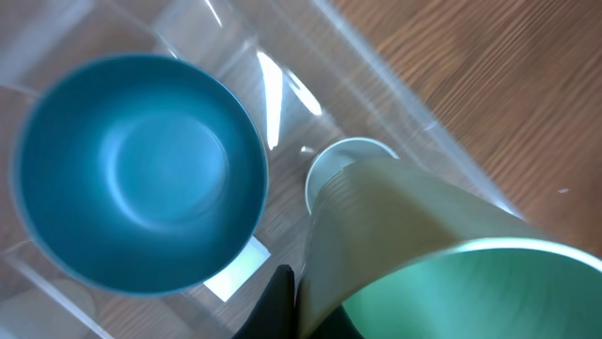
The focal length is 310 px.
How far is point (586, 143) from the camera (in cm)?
33.3
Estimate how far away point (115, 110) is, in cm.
24.7
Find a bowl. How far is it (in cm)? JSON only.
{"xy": [141, 174], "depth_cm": 26.7}
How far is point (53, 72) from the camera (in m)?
0.233
